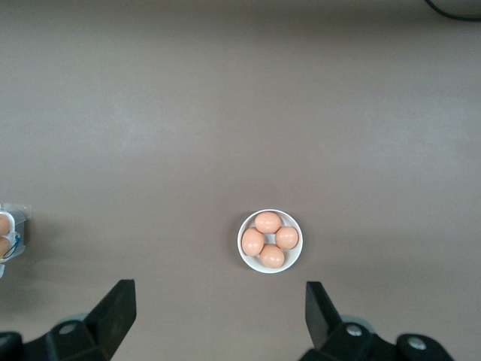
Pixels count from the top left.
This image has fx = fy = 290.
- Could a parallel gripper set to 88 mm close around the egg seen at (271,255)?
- Yes.
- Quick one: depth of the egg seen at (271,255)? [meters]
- The egg seen at (271,255) sits about 0.529 m away.
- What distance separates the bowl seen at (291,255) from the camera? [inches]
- It's about 21.1 in away.
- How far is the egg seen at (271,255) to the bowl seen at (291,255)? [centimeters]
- 3.8 cm
